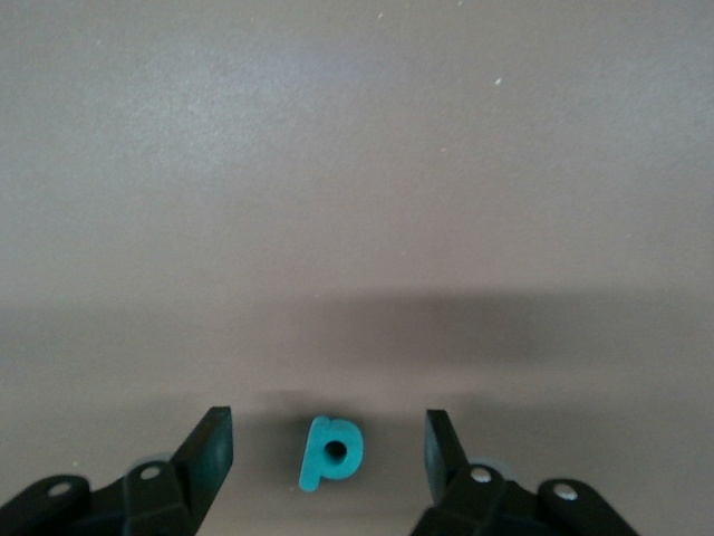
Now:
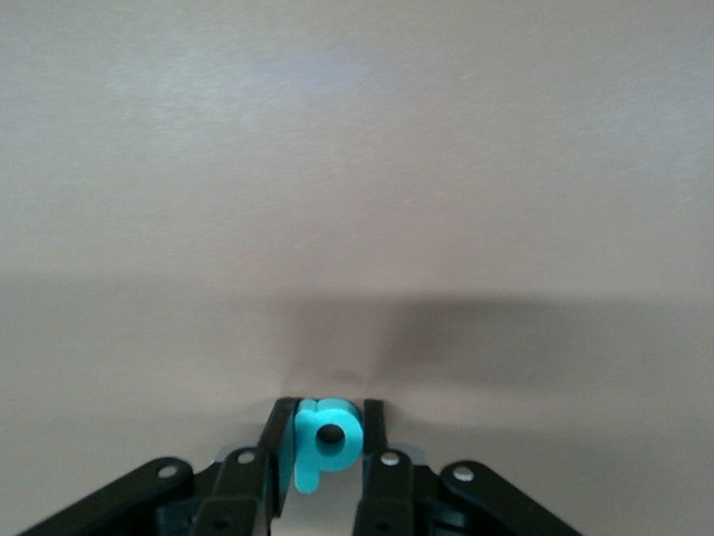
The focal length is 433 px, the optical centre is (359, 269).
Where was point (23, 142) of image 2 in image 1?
[84, 226]
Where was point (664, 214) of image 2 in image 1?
[613, 247]
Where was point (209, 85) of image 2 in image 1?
[234, 169]
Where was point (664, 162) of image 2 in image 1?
[609, 205]
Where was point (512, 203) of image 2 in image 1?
[489, 247]
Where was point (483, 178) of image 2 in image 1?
[464, 228]
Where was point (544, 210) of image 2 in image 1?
[516, 251]
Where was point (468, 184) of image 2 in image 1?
[451, 235]
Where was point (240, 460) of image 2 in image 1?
on the gripper
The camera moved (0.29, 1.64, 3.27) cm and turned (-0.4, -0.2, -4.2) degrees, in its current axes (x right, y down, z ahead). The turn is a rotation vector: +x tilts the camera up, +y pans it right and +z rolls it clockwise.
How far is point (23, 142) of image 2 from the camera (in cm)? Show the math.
Match in image 1: (84, 226)
Lens distortion: small
Without the rotation = (84, 226) rotated by (0.4, 0.2, 4.2) degrees = (90, 203)
Disparity in x = 90 - 23 = 67 px
Pixels from centre = 90 - 359 = -269 px
Depth = (focal length * move right - pixels from centre * move ahead) / disparity = (433 * 0.29 - (-269) * 3.27) / 67 = (125.57 - (-879.63)) / 67 = 1005.2 / 67 = 15.0 cm
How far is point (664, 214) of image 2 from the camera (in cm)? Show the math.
Match in image 1: (613, 247)
Lens distortion: small
Without the rotation = (613, 247) rotated by (0.4, 0.2, 4.2) degrees = (616, 263)
Disparity in y = 263 - 214 = 49 px
Pixels from centre = 263 - 269 = -6 px
Depth = (focal length * move down - pixels from centre * move ahead) / disparity = (433 * 1.64 - (-6) * 3.27) / 49 = (710.12 - (-19.62)) / 49 = 729.74 / 49 = 14.9 cm
